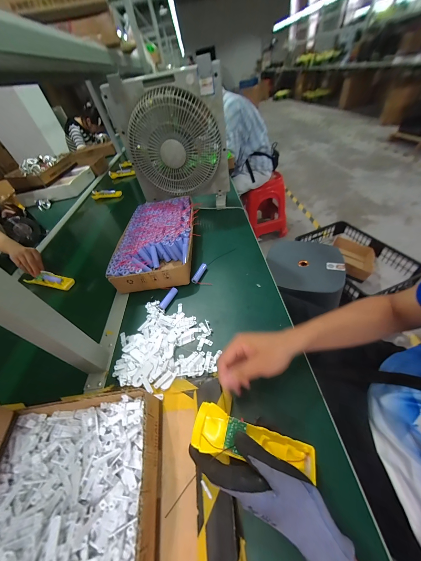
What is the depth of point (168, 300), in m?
0.515
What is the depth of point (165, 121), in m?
0.682
